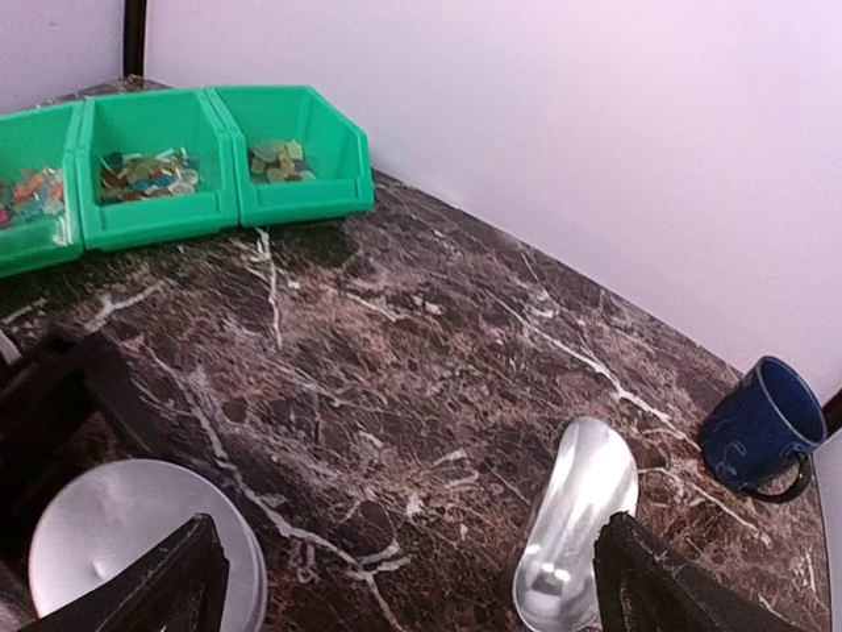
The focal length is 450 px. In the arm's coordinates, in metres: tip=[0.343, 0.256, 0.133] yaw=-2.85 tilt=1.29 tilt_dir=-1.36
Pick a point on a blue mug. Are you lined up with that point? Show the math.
Blue mug: pixel (767, 424)
Going straight down, the gripper lands at: (337, 623)
Error right in the picture: about 0.287 m
Error up in the picture: about 0.099 m
Picture right, in the arm's axes = (cos(yaw), sin(yaw)) = (cos(-2.85), sin(-2.85)) = (-0.958, -0.287)
Picture up, in the arm's axes = (-sin(yaw), cos(yaw)) = (0.287, -0.958)
Move = error right * picture right + error up * picture up = 0.287 * (-0.958, -0.287) + 0.099 * (0.287, -0.958) = (-0.247, -0.177) m
New position = tip + move = (0.343, 0.256) + (-0.247, -0.177) = (0.096, 0.079) m
Distance to move = sqrt((-0.247)^2 + (-0.177)^2) = 0.304 m
Lined up (within 0.02 m)? 0.304 >= 0.02, so no
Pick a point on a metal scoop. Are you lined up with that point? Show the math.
Metal scoop: pixel (547, 579)
Going straight down, the gripper lands at: (337, 623)
Error right in the picture: about 0.093 m
Error up in the picture: about 0.017 m
Picture right, in the arm's axes = (cos(yaw), sin(yaw)) = (cos(-2.85), sin(-2.85)) = (-0.958, -0.287)
Picture up, in the arm's axes = (-sin(yaw), cos(yaw)) = (0.287, -0.958)
Move = error right * picture right + error up * picture up = 0.093 * (-0.958, -0.287) + 0.017 * (0.287, -0.958) = (-0.084, -0.043) m
New position = tip + move = (0.343, 0.256) + (-0.084, -0.043) = (0.259, 0.213) m
Distance to move = sqrt((-0.084)^2 + (-0.043)^2) = 0.094 m
Lined up (within 0.02 m)? 0.094 >= 0.02, so no
